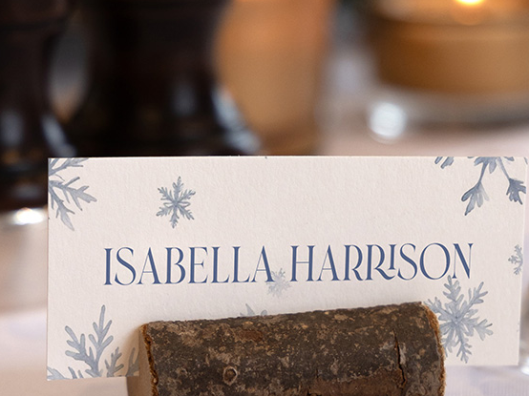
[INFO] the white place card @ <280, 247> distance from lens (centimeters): 38.9
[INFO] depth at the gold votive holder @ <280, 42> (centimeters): 59.6
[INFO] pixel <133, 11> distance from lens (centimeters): 49.3
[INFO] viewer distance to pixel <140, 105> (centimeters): 50.3
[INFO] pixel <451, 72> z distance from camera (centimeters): 65.2
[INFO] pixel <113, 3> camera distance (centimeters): 49.4
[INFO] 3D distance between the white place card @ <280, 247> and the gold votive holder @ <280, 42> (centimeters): 21.5
